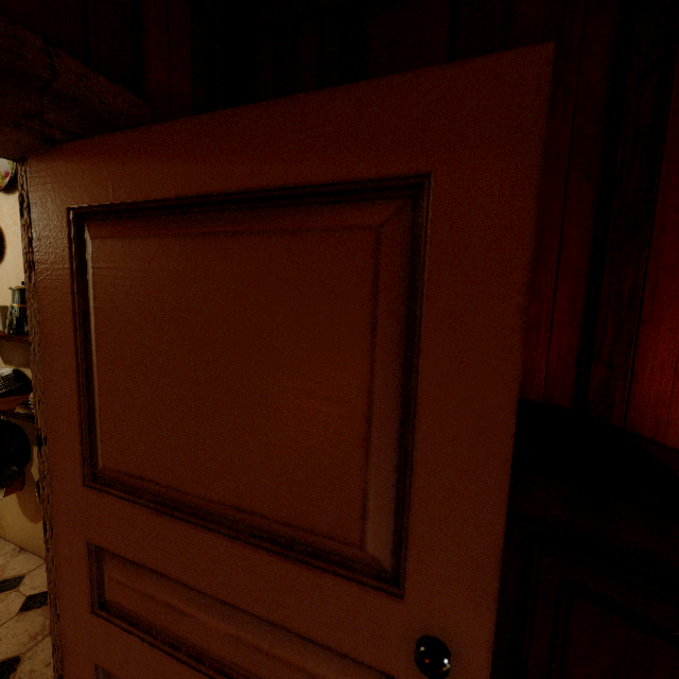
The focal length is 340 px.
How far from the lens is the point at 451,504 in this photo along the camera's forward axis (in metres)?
0.53

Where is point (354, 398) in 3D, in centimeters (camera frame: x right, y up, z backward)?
(3, -10, -57)

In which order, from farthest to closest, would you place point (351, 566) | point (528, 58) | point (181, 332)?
point (181, 332) → point (351, 566) → point (528, 58)

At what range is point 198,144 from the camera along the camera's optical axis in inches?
25.2

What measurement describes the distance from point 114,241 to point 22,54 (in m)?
0.39

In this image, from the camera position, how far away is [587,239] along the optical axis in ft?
3.28

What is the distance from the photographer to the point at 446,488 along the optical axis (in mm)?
532

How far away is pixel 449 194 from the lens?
1.60ft

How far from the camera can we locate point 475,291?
488mm

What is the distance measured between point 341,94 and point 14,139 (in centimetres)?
77

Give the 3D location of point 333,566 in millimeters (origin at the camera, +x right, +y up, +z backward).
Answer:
(-11, -425, -637)

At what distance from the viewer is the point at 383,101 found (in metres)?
0.51

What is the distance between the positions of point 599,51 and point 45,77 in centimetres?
140

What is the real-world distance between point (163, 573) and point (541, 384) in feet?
3.83

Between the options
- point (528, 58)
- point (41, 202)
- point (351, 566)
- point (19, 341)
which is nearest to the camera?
point (528, 58)

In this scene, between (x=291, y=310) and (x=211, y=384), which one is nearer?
(x=291, y=310)

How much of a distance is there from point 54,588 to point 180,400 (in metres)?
0.88

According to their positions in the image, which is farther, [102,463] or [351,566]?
[102,463]

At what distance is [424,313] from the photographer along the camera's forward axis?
0.52 m

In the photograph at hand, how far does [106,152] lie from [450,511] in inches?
38.3

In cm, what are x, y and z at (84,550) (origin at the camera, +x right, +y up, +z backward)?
(-68, -56, -90)

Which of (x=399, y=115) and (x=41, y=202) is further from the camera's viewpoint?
(x=41, y=202)

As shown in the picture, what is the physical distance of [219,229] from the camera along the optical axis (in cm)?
65
